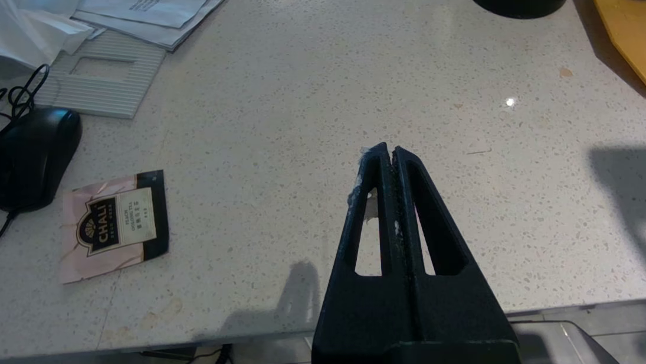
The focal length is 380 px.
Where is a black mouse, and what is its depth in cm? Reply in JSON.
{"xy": [33, 150], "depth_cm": 36.1}
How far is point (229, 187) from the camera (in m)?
0.36
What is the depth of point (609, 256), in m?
0.33
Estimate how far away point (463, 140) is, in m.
0.39
